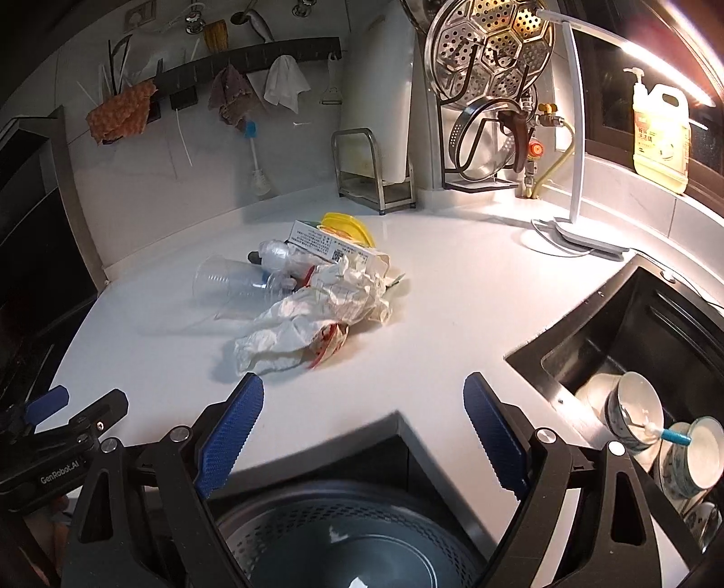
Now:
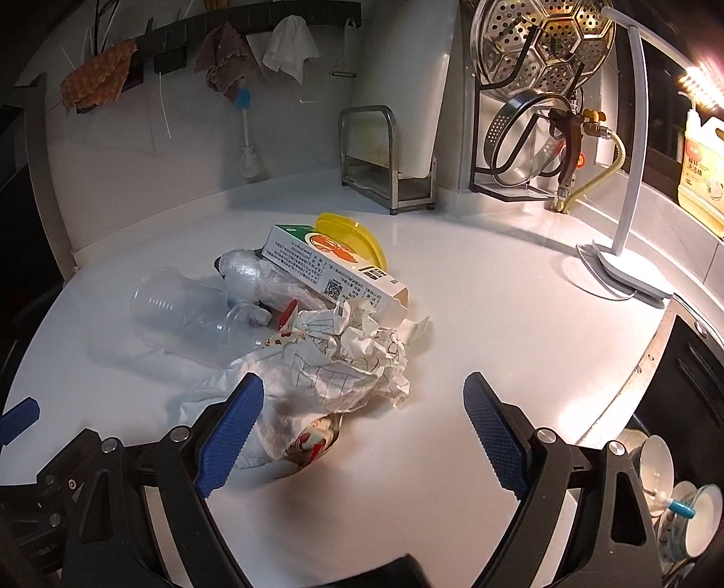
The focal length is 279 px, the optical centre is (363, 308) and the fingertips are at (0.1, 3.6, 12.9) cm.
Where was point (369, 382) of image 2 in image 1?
[362, 298]
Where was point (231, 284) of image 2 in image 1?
[267, 262]
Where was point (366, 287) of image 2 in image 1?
[358, 251]
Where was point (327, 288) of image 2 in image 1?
[334, 256]
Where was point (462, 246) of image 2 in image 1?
[439, 232]
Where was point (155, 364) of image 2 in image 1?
[207, 327]
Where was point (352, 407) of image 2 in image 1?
[353, 318]
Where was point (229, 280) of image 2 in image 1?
[266, 260]
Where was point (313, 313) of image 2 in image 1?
[325, 267]
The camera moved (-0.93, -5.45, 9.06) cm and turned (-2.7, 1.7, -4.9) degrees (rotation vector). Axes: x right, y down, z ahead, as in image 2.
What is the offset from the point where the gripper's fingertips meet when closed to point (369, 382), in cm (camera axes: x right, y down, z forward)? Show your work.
Same point in image 1: (362, 298)
Lens distortion: small
Without the rotation = (362, 298) rotated by (2.7, -1.7, 4.9) degrees = (355, 284)
Disparity in y = 284 - 382 = -98 px
Pixels from centre = 284 - 308 = -24 px
Depth = (focal length × move down - pixels from centre × move ahead) / disparity = (279 × (-5.45) - (-24) × 9.06) / (-98) = (-1520.55 - (-217.44)) / (-98) = -1303.11 / (-98) = 13.3 cm
Right of the camera = (x - centre x) × depth / focal length = (369 - 363) × 13.3 / 279 = 0.3 cm
Down from the camera = (y - centre y) × depth / focal length = (382 - 308) × 13.3 / 279 = 3.5 cm
From the fingertips = (right, down, depth) - fingertips = (0.3, 3.5, 13.3) - (0.1, 3.6, 12.9) = (0.2, -0.1, 0.4) cm
Is that point where the fingertips would close? yes
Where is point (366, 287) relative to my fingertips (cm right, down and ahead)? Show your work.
Same point in image 1: (358, 251)
Lens distortion: small
Without the rotation = (358, 251) rotated by (2.7, -1.7, 4.9) degrees = (355, 237)
Disparity in y = 237 - 287 = -50 px
Pixels from centre = 237 - 308 = -71 px
Depth = (focal length × move down - pixels from centre × move ahead) / disparity = (279 × (-5.45) - (-71) × 9.06) / (-50) = (-1520.55 - (-643.26)) / (-50) = -877.29 / (-50) = 17.5 cm
Right of the camera = (x - centre x) × depth / focal length = (366 - 363) × 17.5 / 279 = 0.2 cm
Down from the camera = (y - centre y) × depth / focal length = (287 - 308) × 17.5 / 279 = -1.3 cm
From the fingertips = (right, down, depth) - fingertips = (0.2, -1.3, 17.5) - (0.1, 3.6, 12.9) = (0.1, -4.9, 4.6) cm
Is that point where the fingertips would close? no
